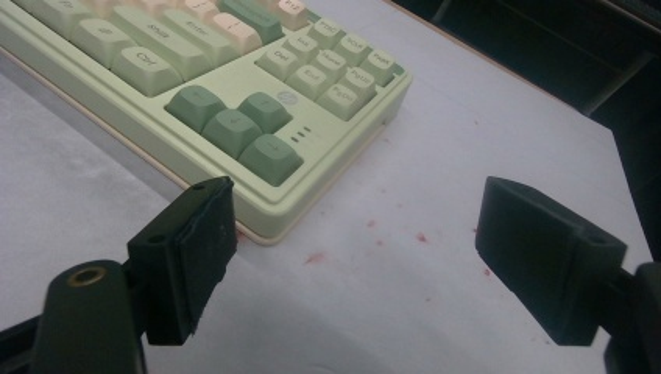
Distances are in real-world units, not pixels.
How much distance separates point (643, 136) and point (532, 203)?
5.361ft

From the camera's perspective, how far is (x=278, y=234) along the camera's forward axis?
0.13 metres

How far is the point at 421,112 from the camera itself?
0.26 metres

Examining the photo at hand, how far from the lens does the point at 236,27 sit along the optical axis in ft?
0.58

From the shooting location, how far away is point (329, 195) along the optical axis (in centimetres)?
16.6

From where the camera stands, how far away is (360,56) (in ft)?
0.65

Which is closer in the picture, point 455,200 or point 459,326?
point 459,326

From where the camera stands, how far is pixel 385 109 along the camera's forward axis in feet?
0.64

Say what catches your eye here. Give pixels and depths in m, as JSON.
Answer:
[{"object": "arrow keys", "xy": [234, 130], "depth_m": 0.130}]

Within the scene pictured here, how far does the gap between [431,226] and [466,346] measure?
0.06 metres

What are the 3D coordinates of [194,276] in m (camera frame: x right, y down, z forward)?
(-0.028, 0.018, 0.069)

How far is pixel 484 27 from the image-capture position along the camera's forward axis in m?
1.42

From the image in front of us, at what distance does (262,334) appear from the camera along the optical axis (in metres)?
0.11

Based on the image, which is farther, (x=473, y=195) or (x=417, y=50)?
(x=417, y=50)

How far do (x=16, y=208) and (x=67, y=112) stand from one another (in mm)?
51

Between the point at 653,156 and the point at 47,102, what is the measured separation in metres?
1.54

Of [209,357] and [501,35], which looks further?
[501,35]

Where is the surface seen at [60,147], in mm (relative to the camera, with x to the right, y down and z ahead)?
(-106, -16, 132)
